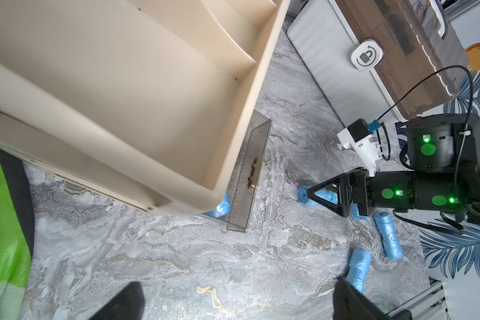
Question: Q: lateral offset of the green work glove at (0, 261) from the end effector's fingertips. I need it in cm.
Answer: left by 26.5

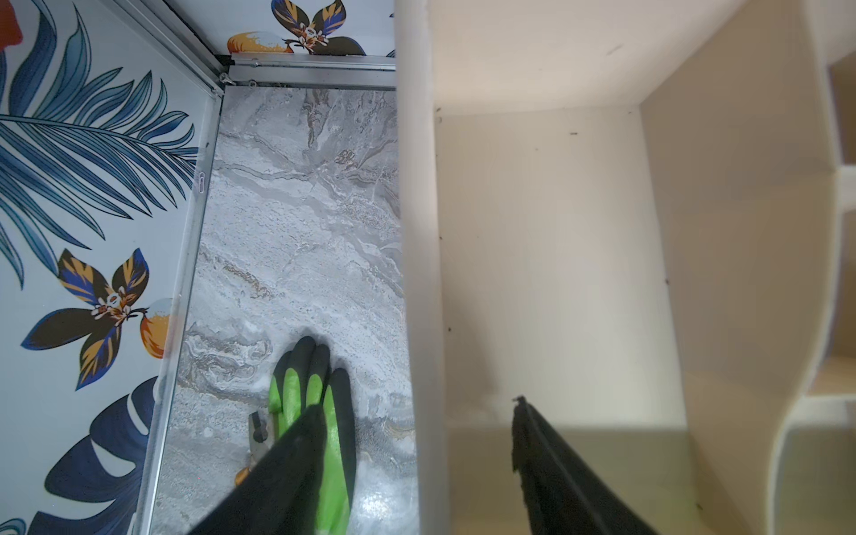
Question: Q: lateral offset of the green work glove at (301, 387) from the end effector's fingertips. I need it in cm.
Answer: left by 12.7

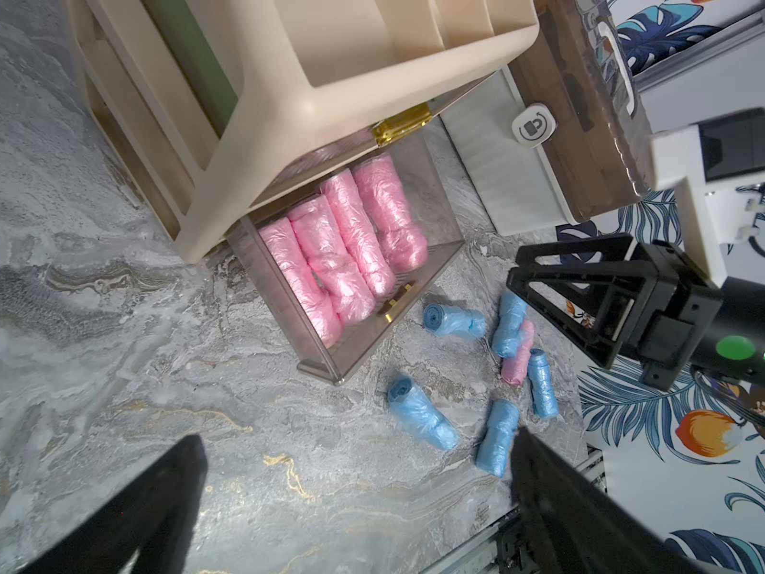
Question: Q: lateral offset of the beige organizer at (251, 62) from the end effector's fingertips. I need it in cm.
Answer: left by 3.2

